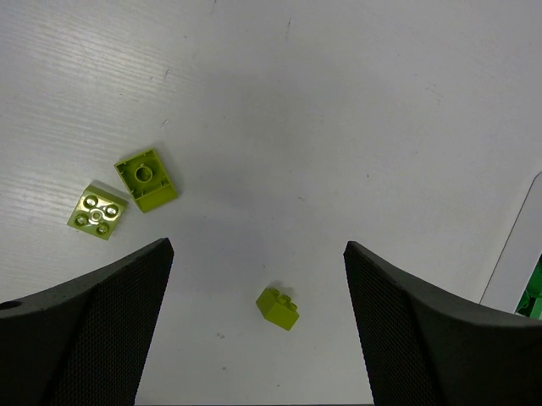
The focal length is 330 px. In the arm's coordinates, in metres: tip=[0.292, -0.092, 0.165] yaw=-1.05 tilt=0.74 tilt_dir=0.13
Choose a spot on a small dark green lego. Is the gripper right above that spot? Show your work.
Small dark green lego: at (144, 175)
Spot straight below the gripper: (207, 190)
Offset right in the picture ≈ -0.051 m
Offset up in the picture ≈ 0.017 m
Picture right, in the arm's axes = (cos(yaw), sin(yaw)) = (cos(-1.05), sin(-1.05)) = (0.498, -0.867)
Picture up, in the arm's axes = (-sin(yaw), cos(yaw)) = (0.867, 0.498)
Move = offset right * picture right + offset up * picture up = -0.051 * (0.498, -0.867) + 0.017 * (0.867, 0.498) = (-0.011, 0.053) m
Target = tip + move = (0.292, -0.092) + (-0.011, 0.053) = (0.281, -0.039) m
Distance to move = sqrt((-0.011)^2 + 0.053^2) = 0.054 m
Lined up (within 0.02 m)? 0.054 >= 0.02, so no
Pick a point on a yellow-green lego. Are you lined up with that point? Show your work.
Yellow-green lego: at (277, 308)
Spot straight below the gripper: (207, 190)
Offset right in the picture ≈ 0.059 m
Offset up in the picture ≈ -0.110 m
Picture right, in the arm's axes = (cos(yaw), sin(yaw)) = (cos(-1.05), sin(-1.05)) = (0.498, -0.867)
Picture up, in the arm's axes = (-sin(yaw), cos(yaw)) = (0.867, 0.498)
Move = offset right * picture right + offset up * picture up = 0.059 * (0.498, -0.867) + (-0.110) * (0.867, 0.498) = (-0.066, -0.106) m
Target = tip + move = (0.292, -0.092) + (-0.066, -0.106) = (0.226, -0.198) m
Distance to move = sqrt((-0.066)^2 + (-0.106)^2) = 0.125 m
Lined up (within 0.02 m)? 0.125 >= 0.02, so no
